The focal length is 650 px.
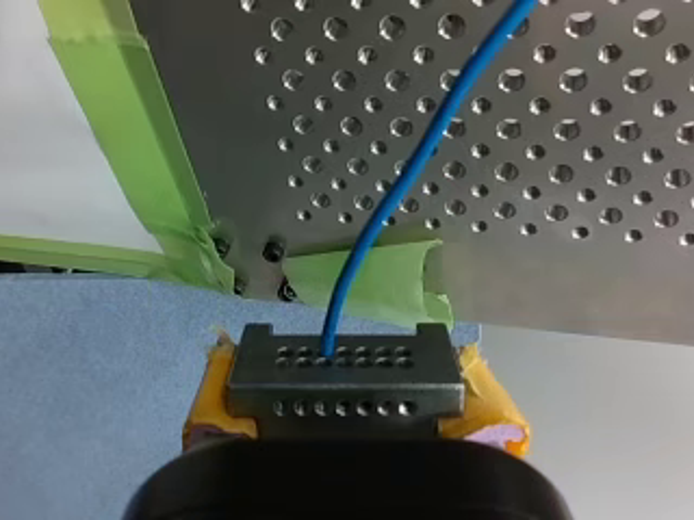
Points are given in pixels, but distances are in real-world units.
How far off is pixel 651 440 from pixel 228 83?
0.317 meters

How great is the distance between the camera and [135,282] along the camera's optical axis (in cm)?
39.5

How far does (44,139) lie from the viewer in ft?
1.037

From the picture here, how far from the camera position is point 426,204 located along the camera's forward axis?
0.937 feet

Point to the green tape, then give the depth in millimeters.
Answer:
(139,139), 298 millimeters

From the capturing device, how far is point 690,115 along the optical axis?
0.227m

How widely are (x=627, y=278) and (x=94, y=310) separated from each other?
31.0 cm

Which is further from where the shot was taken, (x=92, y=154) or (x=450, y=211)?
(x=92, y=154)

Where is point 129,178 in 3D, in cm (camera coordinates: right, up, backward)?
(-10.7, 4.0, -32.0)

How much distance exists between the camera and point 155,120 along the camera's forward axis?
0.940 feet

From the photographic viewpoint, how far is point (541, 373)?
373mm

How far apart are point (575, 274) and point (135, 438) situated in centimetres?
34.4

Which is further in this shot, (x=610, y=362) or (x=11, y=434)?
(x=11, y=434)

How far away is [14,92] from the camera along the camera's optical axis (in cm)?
29.6

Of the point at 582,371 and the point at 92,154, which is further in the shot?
the point at 582,371

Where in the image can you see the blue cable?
(413,172)

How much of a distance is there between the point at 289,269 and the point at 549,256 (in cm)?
12.6

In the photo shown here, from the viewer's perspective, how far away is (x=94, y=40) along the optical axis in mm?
263

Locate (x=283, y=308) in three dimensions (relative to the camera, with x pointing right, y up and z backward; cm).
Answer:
(-3.8, -2.9, -38.2)

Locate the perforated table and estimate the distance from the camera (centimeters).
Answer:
(630, 131), 23.9 centimeters
